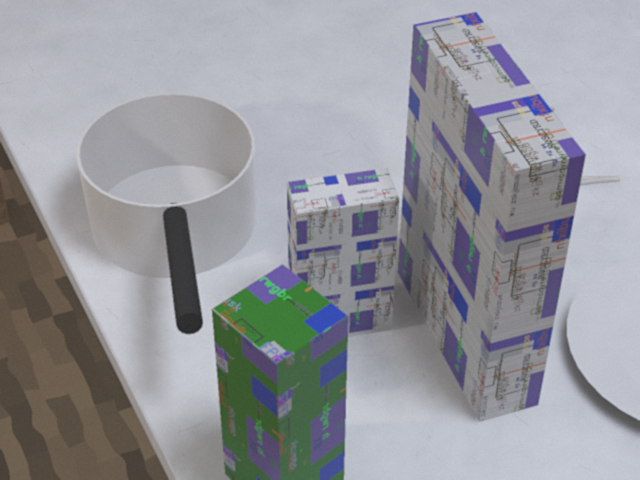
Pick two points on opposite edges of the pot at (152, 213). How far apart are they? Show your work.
Actual span ≈ 15.9 cm
Endpoints: (88, 215), (254, 212)
Apparent span = sqrt((254 - 88)^2 + (215 - 212)^2) = 166 px
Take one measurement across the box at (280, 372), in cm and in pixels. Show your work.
Actual span ≈ 9.8 cm
Endpoints: (217, 372), (346, 372)
Apparent span = 346 - 217 = 129 px
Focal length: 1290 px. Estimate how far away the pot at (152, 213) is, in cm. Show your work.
Distance from the camera = focal length * actual span / apparent span = 1290 * 15.9 / 166 = 123.6 cm
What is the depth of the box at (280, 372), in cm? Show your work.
Distance from the camera = focal length * actual span / apparent span = 1290 * 9.8 / 129 = 98.0 cm
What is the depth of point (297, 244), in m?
1.085
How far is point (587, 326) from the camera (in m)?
1.173
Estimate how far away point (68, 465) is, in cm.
206.7
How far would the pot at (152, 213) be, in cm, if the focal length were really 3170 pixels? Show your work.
Distance from the camera = focal length * actual span / apparent span = 3170 * 15.9 / 166 = 303.6 cm
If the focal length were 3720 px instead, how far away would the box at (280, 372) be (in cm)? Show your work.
Distance from the camera = focal length * actual span / apparent span = 3720 * 9.8 / 129 = 282.6 cm
